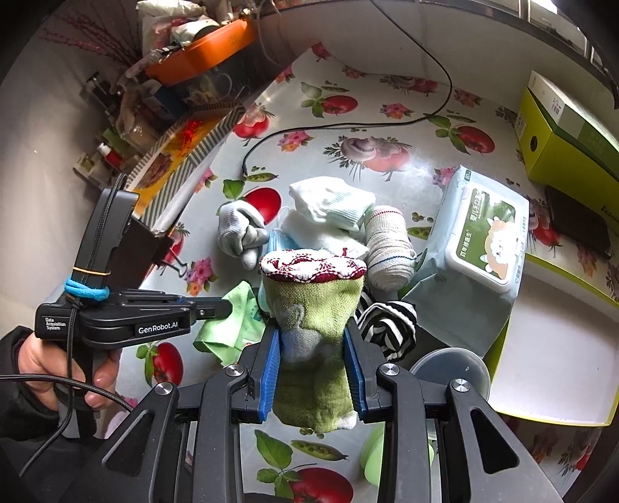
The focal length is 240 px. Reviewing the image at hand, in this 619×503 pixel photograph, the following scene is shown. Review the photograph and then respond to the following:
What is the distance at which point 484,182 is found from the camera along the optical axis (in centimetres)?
17.7

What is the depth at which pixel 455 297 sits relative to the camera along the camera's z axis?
16.1 cm

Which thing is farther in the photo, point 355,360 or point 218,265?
point 218,265

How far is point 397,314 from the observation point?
0.576 feet

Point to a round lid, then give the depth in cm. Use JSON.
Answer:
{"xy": [450, 371], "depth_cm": 13.3}

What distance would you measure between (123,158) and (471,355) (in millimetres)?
859

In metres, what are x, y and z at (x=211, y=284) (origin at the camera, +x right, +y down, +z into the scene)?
(-0.124, 0.027, 0.286)

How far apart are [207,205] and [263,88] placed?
1.294 ft

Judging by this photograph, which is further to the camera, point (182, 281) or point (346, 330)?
point (182, 281)

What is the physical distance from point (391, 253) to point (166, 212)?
0.399 meters

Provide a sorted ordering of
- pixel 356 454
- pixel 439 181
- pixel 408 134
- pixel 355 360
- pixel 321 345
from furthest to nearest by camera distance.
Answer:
pixel 408 134, pixel 439 181, pixel 356 454, pixel 321 345, pixel 355 360

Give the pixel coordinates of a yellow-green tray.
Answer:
[560,341]

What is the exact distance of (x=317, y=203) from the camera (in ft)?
0.712

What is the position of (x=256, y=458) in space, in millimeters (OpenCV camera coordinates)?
(-57, 211, 188)

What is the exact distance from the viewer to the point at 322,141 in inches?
13.04

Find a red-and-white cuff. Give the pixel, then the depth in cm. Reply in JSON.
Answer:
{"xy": [315, 275], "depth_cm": 10.6}

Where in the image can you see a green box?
[569,131]

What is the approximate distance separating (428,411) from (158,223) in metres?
0.467

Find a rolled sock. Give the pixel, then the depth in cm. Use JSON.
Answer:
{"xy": [389, 247], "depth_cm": 19.6}

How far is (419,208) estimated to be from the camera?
9.80 inches

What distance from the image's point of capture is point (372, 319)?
18.3cm

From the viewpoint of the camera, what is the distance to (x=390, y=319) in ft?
0.579
